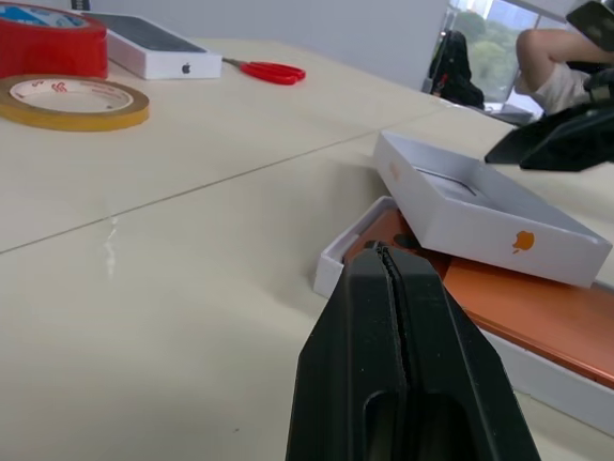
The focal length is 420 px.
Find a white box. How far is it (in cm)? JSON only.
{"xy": [464, 211], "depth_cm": 19.2}
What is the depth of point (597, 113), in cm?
22.9
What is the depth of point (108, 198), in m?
0.23
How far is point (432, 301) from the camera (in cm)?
7.1
